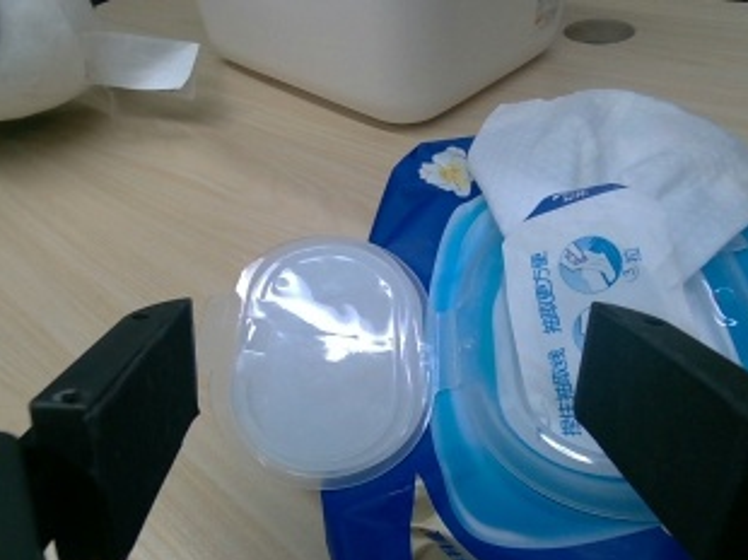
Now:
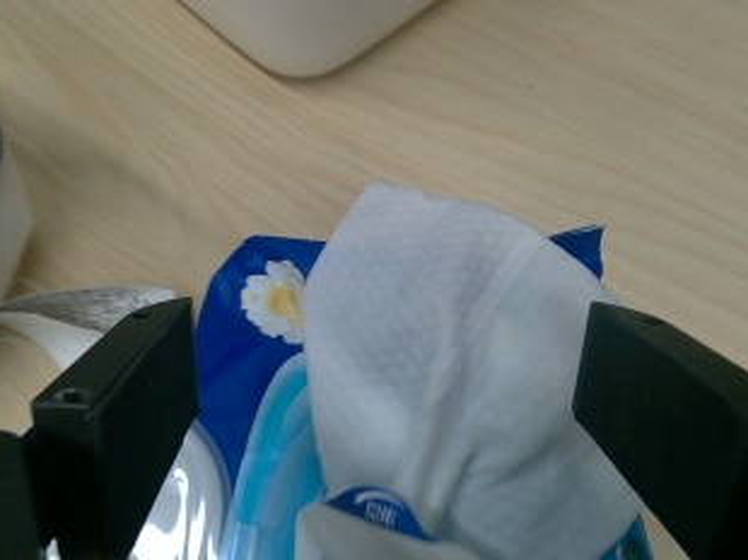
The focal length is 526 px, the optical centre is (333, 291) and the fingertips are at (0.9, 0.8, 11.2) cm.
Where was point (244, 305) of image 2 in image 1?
[422, 176]
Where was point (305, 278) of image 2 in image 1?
[467, 151]
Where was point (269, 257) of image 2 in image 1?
[435, 151]
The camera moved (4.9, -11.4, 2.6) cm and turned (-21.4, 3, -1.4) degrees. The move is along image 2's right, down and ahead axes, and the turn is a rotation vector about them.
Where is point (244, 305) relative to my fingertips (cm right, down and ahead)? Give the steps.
In image 1: (422, 176)
Lens distortion: small
Corrected for the turn = (422, 176) rotated by (21.4, -3, 1.4) degrees = (412, -56)
Shift in y = -56 - 305 = -361 px
Pixels from centre = -56 - 291 = -347 px
Depth = (focal length * move down - pixels from centre * move ahead) / shift = (526 * (-11.4) - (-347) * 2.6) / (-361) = (-5996.4 - (-902.2)) / (-361) = -5094.2 / (-361) = 14.1 cm
Right of the camera = (x - centre x) * depth / focal length = (244 - 333) * 14.1 / 526 = -2.4 cm
Down from the camera = (y - centre y) * depth / focal length = (305 - 291) * 14.1 / 526 = 0.4 cm
Offset = (right, down, depth) - fingertips = (-2.4, 0.4, 14.1) - (0.9, 0.8, 11.2) = (-3.3, -0.4, 2.9) cm
Between the fingers? no
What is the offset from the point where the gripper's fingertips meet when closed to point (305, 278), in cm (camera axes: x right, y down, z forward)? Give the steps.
In image 1: (467, 151)
Lens distortion: small
Corrected for the turn = (467, 151) rotated by (21.4, -3, 1.4) degrees = (468, -87)
Shift in y = -87 - 278 = -365 px
Pixels from centre = -87 - 291 = -378 px
Depth = (focal length * move down - pixels from centre * move ahead) / shift = (526 * (-11.4) - (-378) * 2.6) / (-365) = (-5996.4 - (-982.8)) / (-365) = -5013.6 / (-365) = 13.7 cm
Right of the camera = (x - centre x) * depth / focal length = (305 - 333) * 13.7 / 526 = -0.7 cm
Down from the camera = (y - centre y) * depth / focal length = (278 - 291) * 13.7 / 526 = -0.3 cm
Offset = (right, down, depth) - fingertips = (-0.7, -0.3, 13.7) - (0.9, 0.8, 11.2) = (-1.6, -1.1, 2.5) cm
Between the fingers? no
